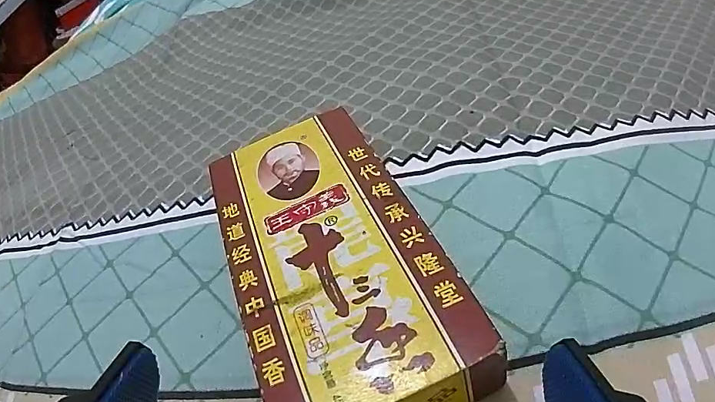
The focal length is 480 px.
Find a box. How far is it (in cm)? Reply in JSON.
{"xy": [369, 338], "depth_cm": 11.5}
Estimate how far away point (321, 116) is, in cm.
18.4
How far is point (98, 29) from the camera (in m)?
0.46
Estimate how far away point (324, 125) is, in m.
0.18
